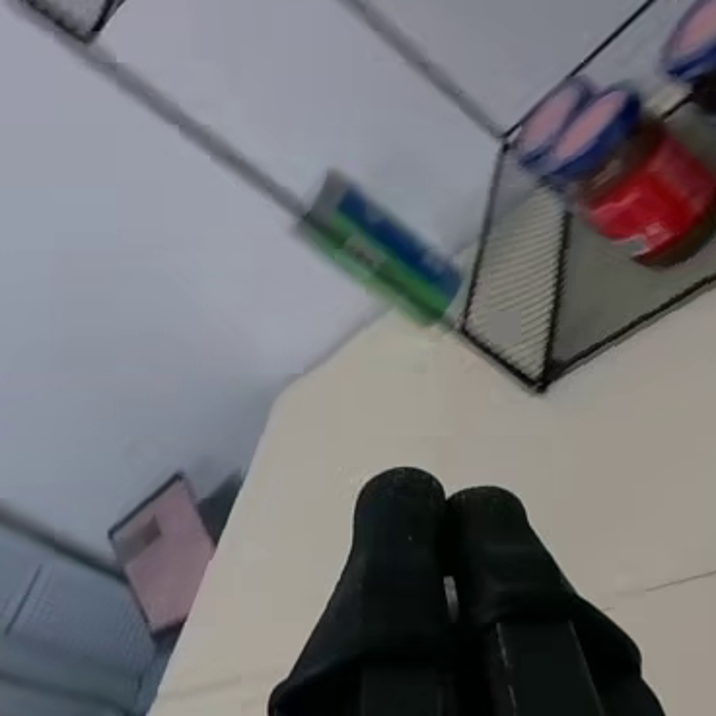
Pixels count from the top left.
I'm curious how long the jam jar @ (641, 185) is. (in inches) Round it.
4 inches

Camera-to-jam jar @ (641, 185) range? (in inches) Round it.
15 inches

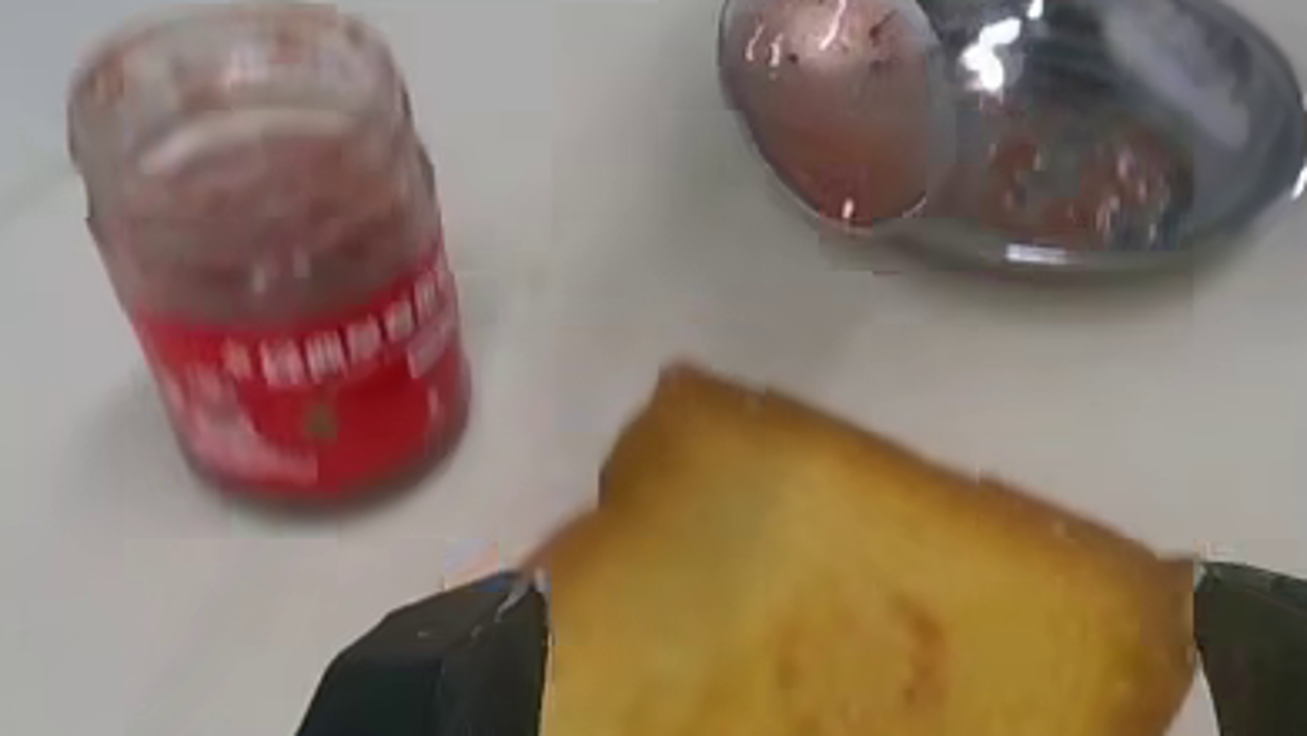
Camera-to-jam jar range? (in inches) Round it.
8 inches

